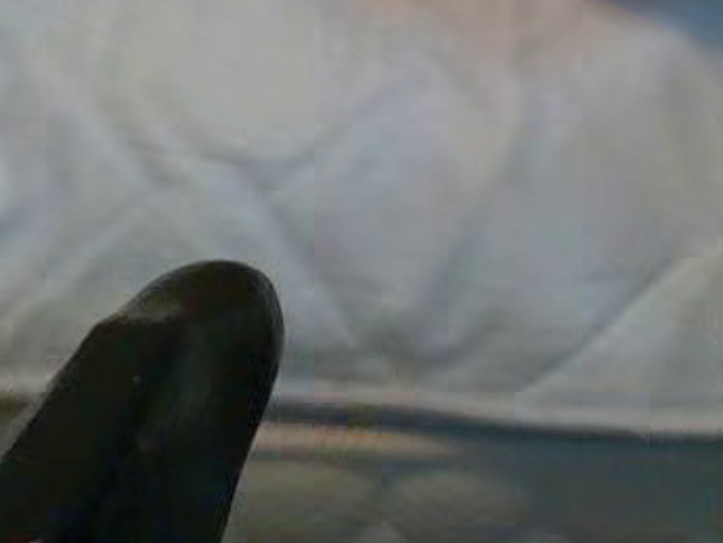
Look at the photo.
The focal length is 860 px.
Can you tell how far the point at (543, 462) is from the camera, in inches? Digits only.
12.7
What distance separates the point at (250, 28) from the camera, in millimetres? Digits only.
329
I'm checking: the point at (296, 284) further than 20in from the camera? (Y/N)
N.
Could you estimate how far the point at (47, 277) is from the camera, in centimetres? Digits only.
30.1
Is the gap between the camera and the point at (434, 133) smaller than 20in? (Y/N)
Y.
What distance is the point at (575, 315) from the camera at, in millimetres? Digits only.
290
